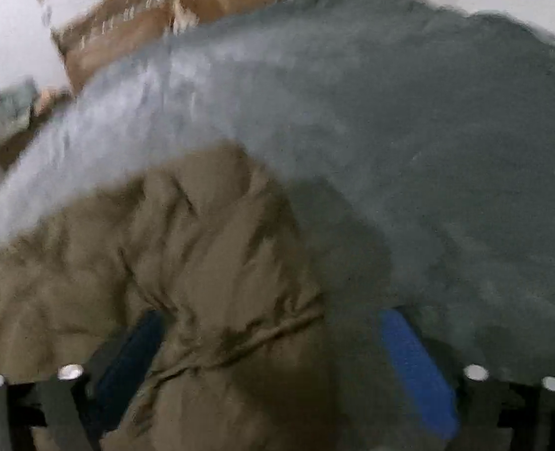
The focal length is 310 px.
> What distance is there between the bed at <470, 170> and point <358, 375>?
Roughly 23.8 cm.
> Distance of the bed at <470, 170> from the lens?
About 27.4 cm.
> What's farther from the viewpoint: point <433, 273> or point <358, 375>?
It would be point <433, 273>.
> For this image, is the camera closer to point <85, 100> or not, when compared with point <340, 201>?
No.
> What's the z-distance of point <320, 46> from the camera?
It's 68.6 cm away.
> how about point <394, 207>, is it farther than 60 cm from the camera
No.
